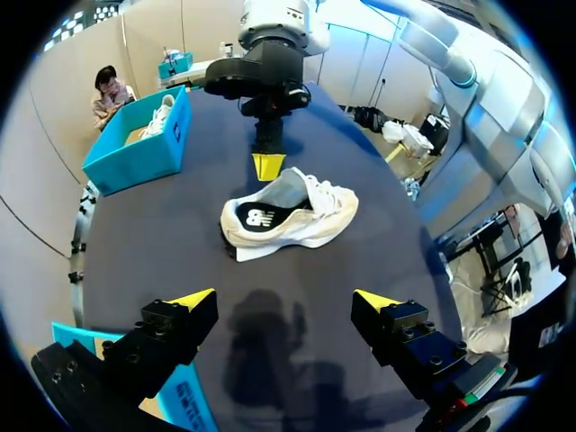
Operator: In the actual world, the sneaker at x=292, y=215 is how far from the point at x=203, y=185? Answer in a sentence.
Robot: In the real scene, the sneaker at x=292, y=215 and the point at x=203, y=185 are separated by 27.3 cm, point to point.
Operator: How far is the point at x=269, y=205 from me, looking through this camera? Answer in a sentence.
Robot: From where the picture was taken, the point at x=269, y=205 is about 34.8 cm away.
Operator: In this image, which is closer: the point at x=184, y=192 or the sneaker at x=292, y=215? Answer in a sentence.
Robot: Looking at the point at x=184, y=192 and the sneaker at x=292, y=215, the camera sits closer to the sneaker at x=292, y=215.
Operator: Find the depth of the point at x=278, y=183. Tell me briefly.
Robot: The point at x=278, y=183 sits 32.7 cm from the camera.
